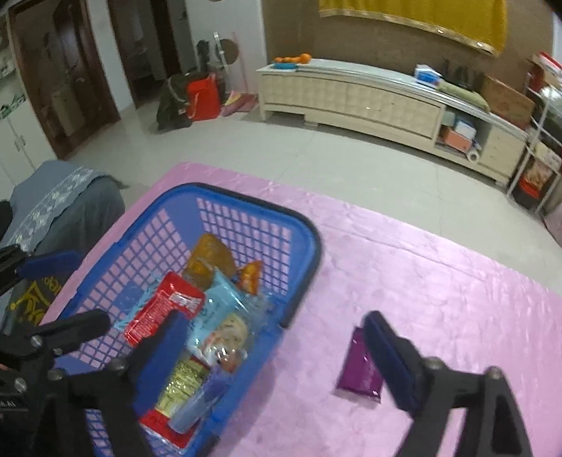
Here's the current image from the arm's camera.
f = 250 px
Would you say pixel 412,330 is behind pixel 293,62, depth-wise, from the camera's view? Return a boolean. false
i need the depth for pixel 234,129 about 153 cm
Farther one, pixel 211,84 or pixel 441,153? pixel 211,84
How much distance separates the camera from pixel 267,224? about 22 cm
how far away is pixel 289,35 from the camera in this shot about 135 cm
